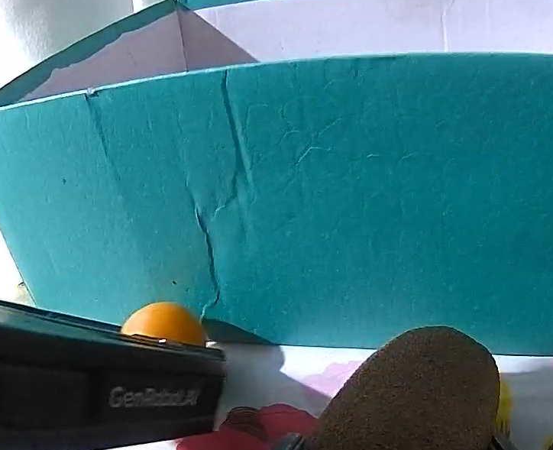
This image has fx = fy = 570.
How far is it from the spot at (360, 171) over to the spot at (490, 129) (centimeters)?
3.9 cm
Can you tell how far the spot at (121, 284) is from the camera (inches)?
8.7 in
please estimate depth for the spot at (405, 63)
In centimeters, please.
14.1 cm
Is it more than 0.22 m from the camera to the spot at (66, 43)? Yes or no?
yes
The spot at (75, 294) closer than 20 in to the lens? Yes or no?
yes
